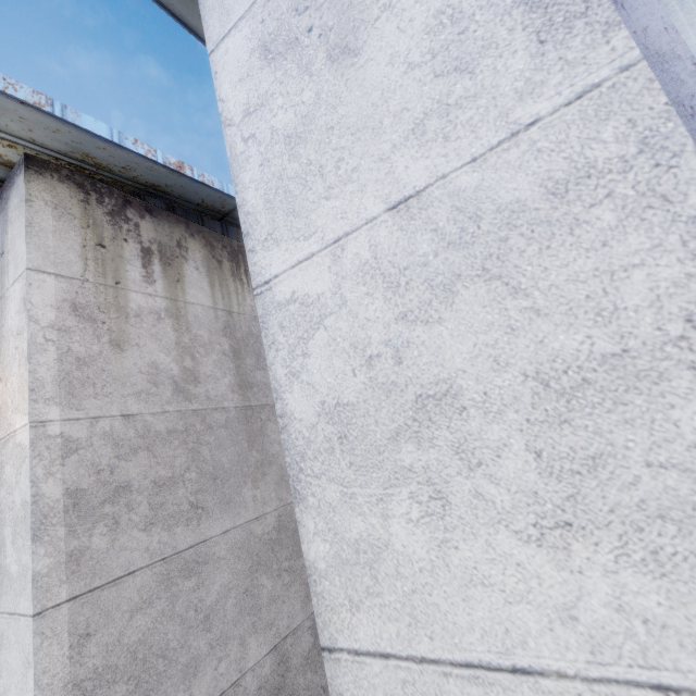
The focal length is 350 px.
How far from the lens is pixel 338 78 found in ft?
4.47

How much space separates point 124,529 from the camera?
3062mm

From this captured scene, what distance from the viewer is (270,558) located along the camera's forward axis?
4180mm

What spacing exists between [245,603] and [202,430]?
1.90 metres

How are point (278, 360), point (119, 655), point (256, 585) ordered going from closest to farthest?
point (278, 360) < point (119, 655) < point (256, 585)

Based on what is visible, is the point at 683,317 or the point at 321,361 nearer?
the point at 683,317

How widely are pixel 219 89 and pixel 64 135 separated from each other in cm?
272

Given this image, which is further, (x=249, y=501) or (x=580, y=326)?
(x=249, y=501)

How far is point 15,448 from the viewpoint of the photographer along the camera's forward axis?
287 centimetres

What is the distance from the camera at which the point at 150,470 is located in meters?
3.40

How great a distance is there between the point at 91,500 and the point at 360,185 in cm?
335

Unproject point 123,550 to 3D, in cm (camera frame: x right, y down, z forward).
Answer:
(-194, 175, 300)

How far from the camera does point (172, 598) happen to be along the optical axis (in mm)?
3189

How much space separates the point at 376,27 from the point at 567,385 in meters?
1.41

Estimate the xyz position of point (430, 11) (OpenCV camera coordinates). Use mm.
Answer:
(277, -1137, 1176)

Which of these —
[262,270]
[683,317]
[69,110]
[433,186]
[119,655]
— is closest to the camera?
[683,317]

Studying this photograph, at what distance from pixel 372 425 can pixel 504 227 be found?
0.72m

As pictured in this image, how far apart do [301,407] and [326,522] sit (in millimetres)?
415

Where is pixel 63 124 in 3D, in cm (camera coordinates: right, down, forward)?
(-267, -210, 327)

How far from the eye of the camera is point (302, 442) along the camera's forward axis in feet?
4.30

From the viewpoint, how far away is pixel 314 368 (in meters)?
1.31

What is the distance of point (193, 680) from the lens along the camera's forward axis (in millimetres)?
3113

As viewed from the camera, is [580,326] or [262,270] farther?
[262,270]
